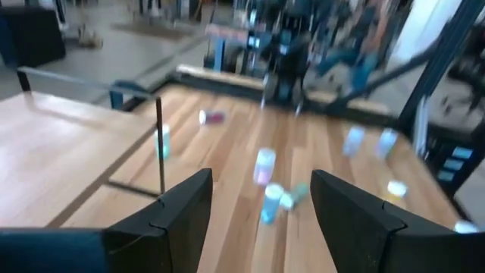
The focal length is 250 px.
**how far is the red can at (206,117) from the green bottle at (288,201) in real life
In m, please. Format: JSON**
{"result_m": 0.304}

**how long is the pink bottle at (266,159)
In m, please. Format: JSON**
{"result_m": 0.070}

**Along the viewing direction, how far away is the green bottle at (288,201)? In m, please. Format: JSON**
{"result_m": 0.415}

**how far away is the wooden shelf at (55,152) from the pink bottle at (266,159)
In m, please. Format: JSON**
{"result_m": 0.295}

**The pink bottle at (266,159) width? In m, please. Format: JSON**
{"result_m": 0.032}

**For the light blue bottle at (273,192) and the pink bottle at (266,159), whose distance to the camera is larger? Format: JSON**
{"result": "pink bottle"}

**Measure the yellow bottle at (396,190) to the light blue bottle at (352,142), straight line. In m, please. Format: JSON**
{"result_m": 0.178}

